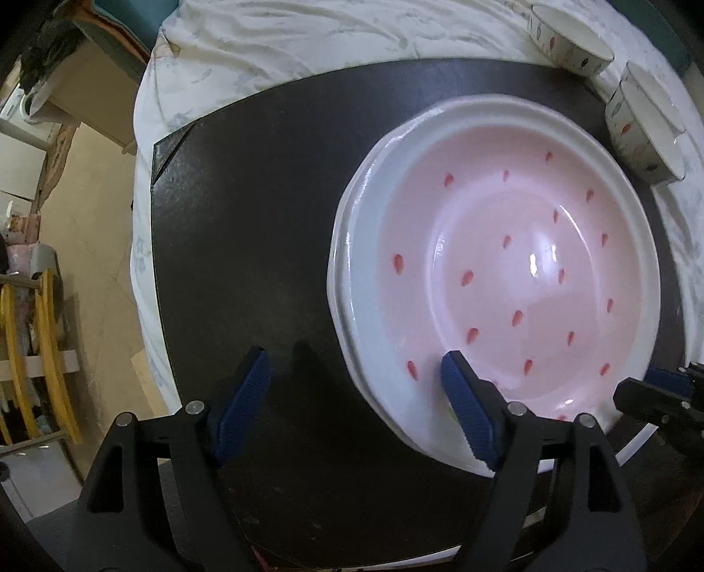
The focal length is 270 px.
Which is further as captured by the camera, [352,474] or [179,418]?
[352,474]

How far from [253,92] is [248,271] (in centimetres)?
15.2

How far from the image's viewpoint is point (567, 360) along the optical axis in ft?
0.380

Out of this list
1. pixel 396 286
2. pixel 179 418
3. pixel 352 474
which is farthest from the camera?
pixel 352 474

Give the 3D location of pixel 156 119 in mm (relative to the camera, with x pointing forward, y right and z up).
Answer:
(175, -192, 160)

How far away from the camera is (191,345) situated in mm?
155

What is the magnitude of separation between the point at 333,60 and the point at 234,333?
0.749ft

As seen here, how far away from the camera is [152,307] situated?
0.163 meters

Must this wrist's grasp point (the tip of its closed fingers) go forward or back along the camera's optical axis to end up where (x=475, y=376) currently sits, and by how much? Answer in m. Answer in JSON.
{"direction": "back", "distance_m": 0.041}

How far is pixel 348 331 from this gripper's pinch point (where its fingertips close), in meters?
0.030

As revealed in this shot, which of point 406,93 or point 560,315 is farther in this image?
point 406,93

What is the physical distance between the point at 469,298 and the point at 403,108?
5.46 inches

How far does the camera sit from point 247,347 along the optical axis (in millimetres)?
153

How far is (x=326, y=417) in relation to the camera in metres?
0.146

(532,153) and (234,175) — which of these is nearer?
(532,153)

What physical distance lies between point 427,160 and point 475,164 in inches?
1.24

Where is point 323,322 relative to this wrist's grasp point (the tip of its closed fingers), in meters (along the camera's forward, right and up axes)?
(0.021, -0.017, 0.012)

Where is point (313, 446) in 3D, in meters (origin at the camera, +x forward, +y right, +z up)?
(0.144, -0.025, -0.101)

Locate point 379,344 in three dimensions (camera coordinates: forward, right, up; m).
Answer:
(0.108, 0.010, -0.025)

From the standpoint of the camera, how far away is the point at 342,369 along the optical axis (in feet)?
0.486

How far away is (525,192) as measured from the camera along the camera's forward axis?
0.432 ft

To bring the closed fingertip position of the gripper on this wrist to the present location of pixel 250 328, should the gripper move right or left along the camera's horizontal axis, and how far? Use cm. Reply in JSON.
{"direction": "left", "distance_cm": 6.2}

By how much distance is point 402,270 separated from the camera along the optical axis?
122mm

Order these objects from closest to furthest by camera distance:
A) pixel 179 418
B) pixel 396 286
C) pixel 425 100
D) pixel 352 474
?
pixel 179 418, pixel 396 286, pixel 352 474, pixel 425 100

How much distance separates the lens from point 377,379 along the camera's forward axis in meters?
0.101

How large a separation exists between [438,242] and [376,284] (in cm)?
4.2

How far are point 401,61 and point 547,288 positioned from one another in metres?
0.207
